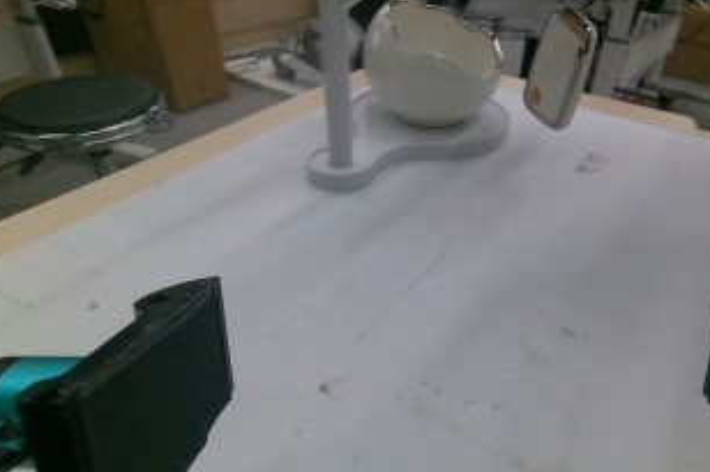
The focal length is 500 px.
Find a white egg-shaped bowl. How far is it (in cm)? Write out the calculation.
Pixel: (432, 56)
Edges: (368, 35), (489, 96)
Size in the image = √((489 - 368)² + (96 - 35)²) = 136 px
Physical size ≈ 12.3 cm
Distance = focal length × physical size / size in the image = 500 × 12.3 / 136 = 45.2 cm
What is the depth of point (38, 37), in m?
1.505
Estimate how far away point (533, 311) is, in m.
0.314
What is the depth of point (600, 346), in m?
0.293
